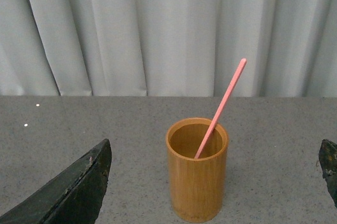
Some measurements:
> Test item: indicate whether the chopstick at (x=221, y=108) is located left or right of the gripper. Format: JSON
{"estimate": "right"}
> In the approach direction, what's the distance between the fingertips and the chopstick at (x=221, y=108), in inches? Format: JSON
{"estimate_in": 8.0}
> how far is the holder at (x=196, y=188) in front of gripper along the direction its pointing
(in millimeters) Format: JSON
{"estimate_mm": 137}
